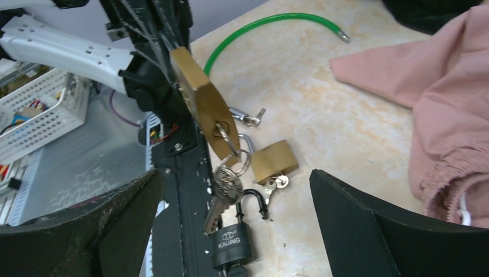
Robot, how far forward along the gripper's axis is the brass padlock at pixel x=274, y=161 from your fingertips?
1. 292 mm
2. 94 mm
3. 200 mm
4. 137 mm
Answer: 4. 137 mm
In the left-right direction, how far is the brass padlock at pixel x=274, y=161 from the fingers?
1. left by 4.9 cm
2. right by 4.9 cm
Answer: 2. right by 4.9 cm
